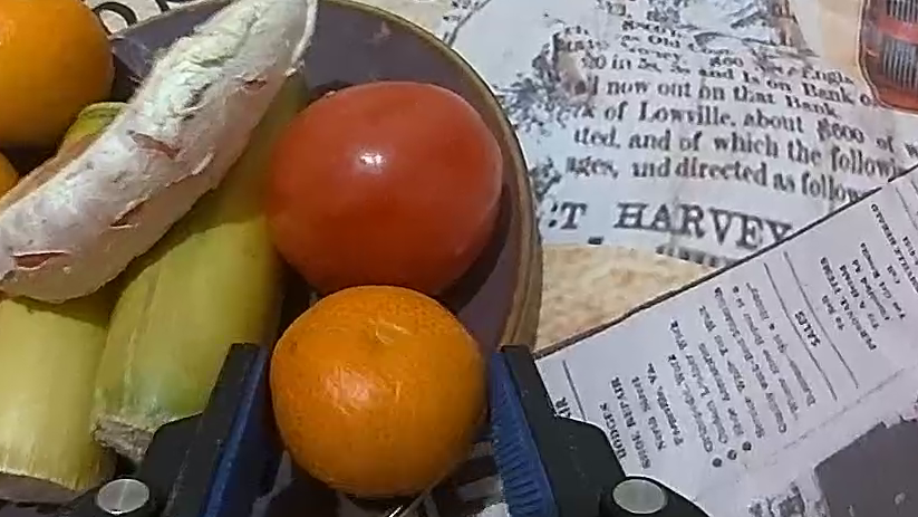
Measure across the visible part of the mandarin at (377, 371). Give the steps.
True span ~ 3.6 cm
Edges: (377, 286), (377, 496)
Span in pixels = 496 - 286 = 210 px
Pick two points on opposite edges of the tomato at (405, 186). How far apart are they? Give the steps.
True span ~ 4.7 cm
Edges: (268, 184), (501, 189)
Span in pixels = sqrt((501 - 268)**2 + (189 - 184)**2) = 233 px
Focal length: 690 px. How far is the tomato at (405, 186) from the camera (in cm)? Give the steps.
Distance from the camera = focal length * true span / span in pixels = 690 * 4.7 / 233 = 13.9 cm
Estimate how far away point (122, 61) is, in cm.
22.1
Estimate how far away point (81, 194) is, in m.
0.122
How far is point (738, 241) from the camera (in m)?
0.158
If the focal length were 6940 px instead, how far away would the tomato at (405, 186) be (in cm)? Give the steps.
Distance from the camera = focal length * true span / span in pixels = 6940 * 4.7 / 233 = 140.0 cm
